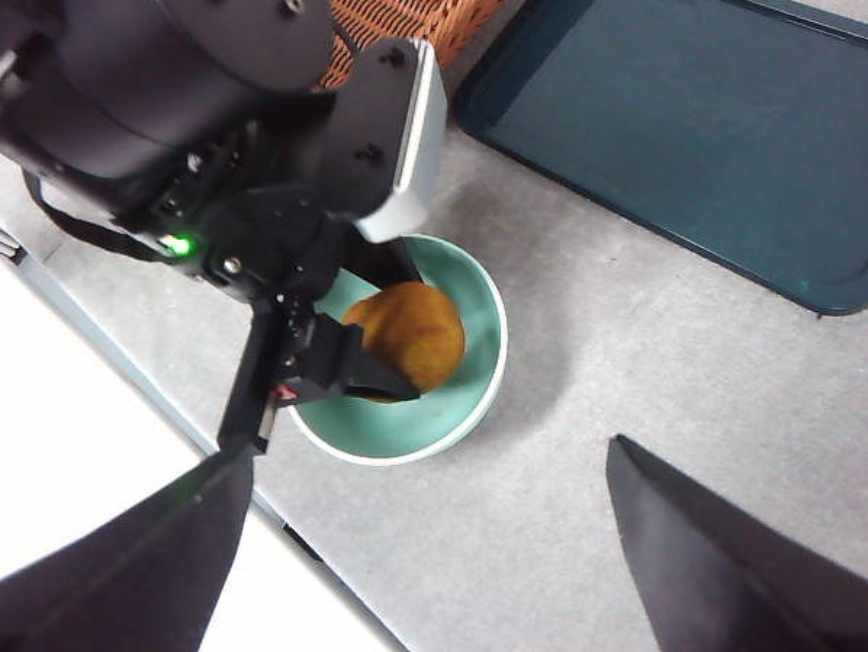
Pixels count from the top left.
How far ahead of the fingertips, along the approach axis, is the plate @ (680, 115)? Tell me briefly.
Approx. 29.1 cm.
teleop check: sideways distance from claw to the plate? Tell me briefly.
Roughly 14.5 cm to the right for the plate.
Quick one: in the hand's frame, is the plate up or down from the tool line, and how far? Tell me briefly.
3.5 cm up.
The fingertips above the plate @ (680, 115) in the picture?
No.
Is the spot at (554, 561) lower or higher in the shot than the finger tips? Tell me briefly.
The spot at (554, 561) is lower in the shot.
